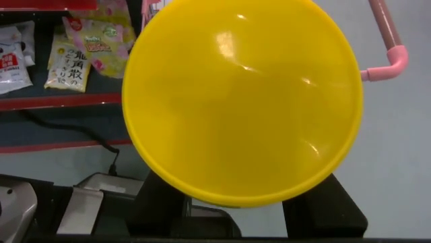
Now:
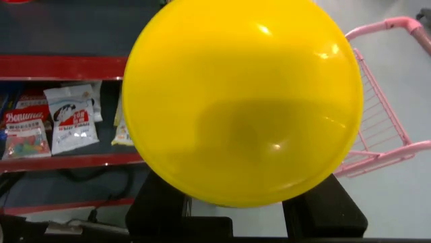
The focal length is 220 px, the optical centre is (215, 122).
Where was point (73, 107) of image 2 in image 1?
[1, 51]
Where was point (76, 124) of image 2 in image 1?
[5, 68]
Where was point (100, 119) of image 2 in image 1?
[32, 63]
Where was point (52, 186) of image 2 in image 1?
[20, 130]
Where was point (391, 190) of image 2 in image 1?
[358, 139]
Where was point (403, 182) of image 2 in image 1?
[373, 131]
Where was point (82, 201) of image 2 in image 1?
[49, 144]
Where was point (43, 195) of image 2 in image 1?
[12, 138]
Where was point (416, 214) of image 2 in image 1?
[378, 162]
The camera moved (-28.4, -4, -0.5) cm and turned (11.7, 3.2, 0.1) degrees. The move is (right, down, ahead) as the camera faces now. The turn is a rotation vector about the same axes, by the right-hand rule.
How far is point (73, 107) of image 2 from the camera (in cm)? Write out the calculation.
Same point in image 1: (1, 51)
Lens distortion: small
With the camera's turn undone = (1, 51) rotated by (-11.7, -3.2, -0.1) degrees = (-14, 96)
Parallax in x = -14 - 73 = -87 px
Pixels from centre = -14 - 215 = -229 px
Depth = (focal length * move right - pixels from centre * move ahead) / parallax = (220 * (-28.4) - (-229) * (-0.5)) / (-87) = (-6248 - 114.5) / (-87) = -6362.5 / (-87) = 73.1 cm
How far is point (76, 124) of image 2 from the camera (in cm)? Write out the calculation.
Same point in image 1: (5, 68)
Lens distortion: small
With the camera's turn undone = (5, 68) rotated by (-11.7, -3.2, -0.1) degrees = (-13, 113)
Parallax in x = -13 - 76 = -89 px
Pixels from centre = -13 - 215 = -228 px
Depth = (focal length * move right - pixels from centre * move ahead) / parallax = (220 * (-28.4) - (-228) * (-0.5)) / (-89) = (-6248 - 114) / (-89) = -6362 / (-89) = 71.5 cm
